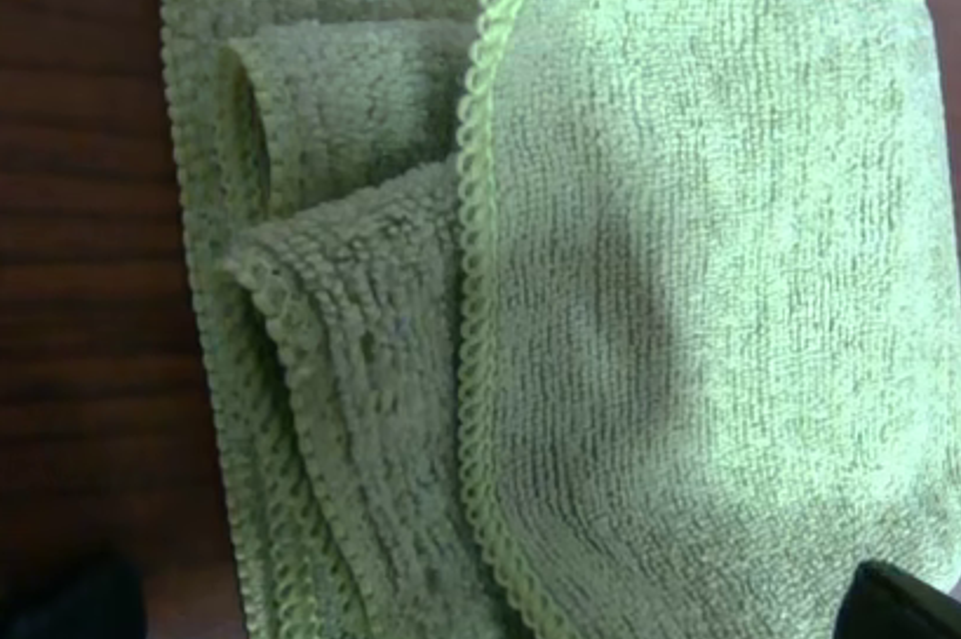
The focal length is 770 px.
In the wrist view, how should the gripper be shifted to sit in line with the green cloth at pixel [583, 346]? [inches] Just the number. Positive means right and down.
0.6, -0.7
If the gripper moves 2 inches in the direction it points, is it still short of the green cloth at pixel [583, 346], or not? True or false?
False.
